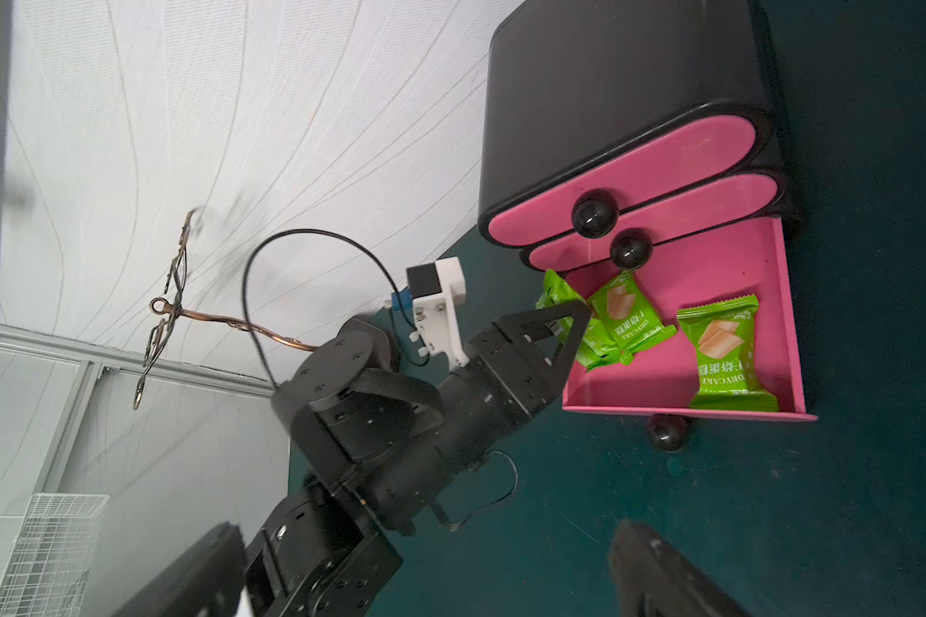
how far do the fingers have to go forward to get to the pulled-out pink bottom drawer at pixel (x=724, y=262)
26.1 cm

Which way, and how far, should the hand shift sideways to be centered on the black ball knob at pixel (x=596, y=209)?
right by 12.0 cm

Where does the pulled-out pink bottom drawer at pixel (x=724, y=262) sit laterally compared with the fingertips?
right by 25.8 cm

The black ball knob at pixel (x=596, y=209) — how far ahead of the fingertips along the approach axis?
21.3 cm

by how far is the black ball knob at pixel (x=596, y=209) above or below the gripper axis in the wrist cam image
up by 3.6 cm

